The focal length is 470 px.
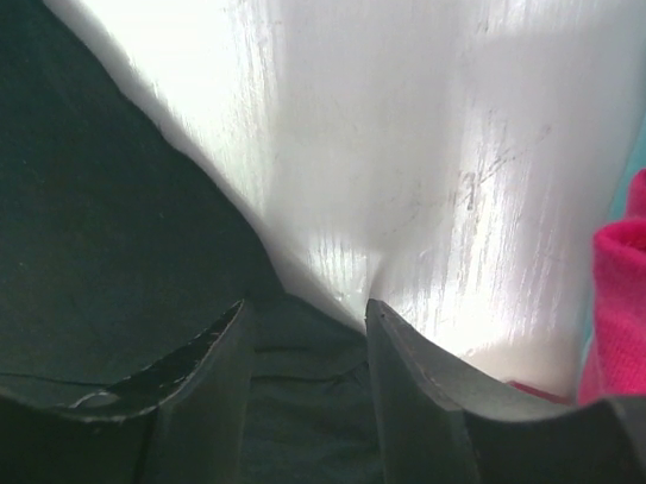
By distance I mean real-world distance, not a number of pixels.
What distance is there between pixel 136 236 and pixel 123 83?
0.049m

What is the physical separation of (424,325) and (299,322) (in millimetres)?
43

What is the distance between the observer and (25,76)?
4.94 inches

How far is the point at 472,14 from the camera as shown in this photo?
0.105 metres

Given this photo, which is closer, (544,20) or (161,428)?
(161,428)

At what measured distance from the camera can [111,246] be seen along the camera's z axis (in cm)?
15.5

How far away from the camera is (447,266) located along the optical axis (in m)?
0.143

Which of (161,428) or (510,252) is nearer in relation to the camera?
(161,428)

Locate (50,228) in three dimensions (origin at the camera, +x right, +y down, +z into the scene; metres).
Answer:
(-0.092, -0.004, 0.154)

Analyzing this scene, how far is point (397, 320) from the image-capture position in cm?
12.7

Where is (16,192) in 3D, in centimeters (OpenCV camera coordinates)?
(-9.9, -1.6, 14.7)

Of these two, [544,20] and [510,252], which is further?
[510,252]

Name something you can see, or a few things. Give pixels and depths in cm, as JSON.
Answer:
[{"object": "pink shirt", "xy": [645, 305], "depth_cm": 6.6}]

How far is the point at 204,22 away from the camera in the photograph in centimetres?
11.3

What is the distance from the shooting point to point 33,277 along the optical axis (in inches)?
6.60

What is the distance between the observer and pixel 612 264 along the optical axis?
0.067m

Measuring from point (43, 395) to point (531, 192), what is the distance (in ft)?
0.708

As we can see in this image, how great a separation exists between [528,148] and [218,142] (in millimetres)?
82
